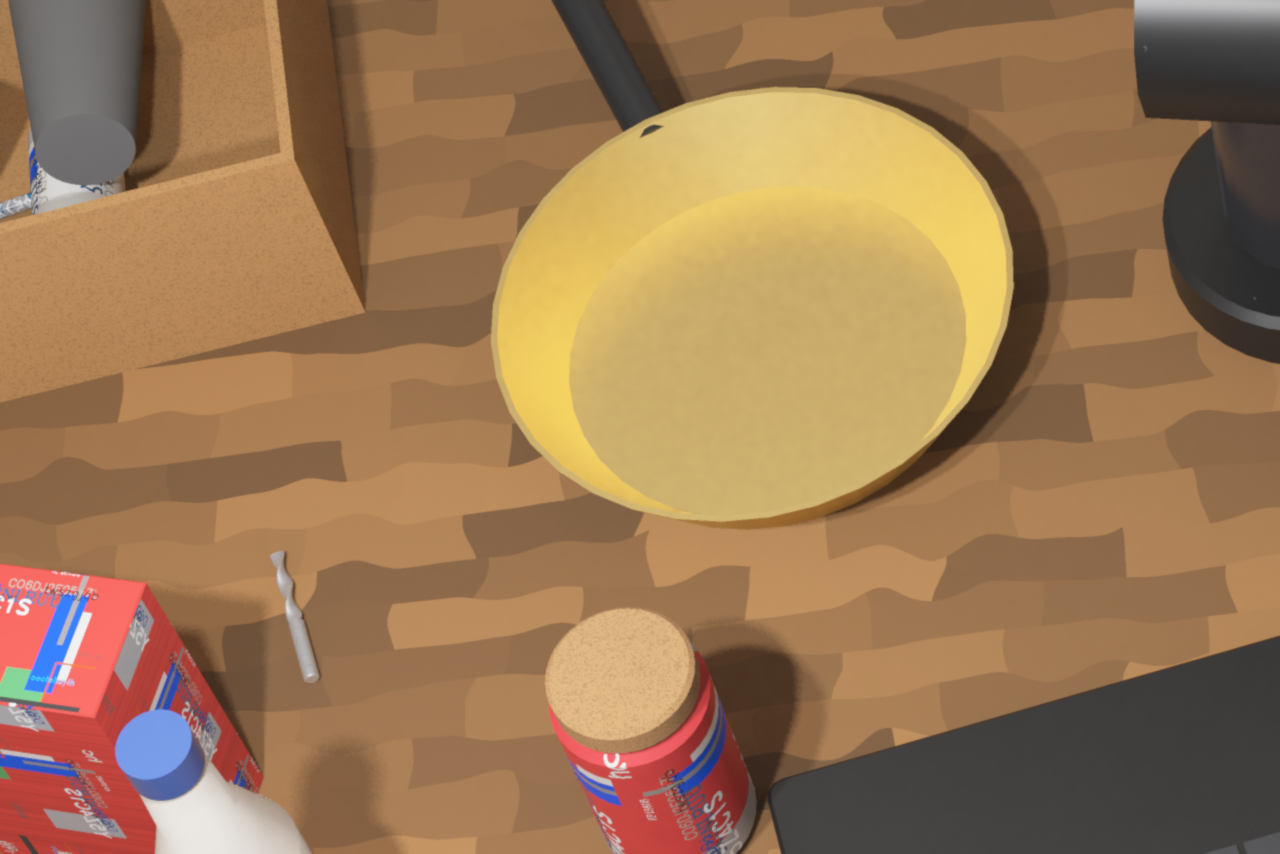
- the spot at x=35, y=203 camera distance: 189 centimeters.
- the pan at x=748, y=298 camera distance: 181 centimeters.
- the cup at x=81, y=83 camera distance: 184 centimeters.
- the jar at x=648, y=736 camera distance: 155 centimeters.
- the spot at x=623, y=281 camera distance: 183 centimeters.
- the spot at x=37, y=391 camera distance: 187 centimeters.
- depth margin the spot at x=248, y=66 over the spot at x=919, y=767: 32 centimeters.
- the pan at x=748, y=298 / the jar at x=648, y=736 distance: 32 centimeters.
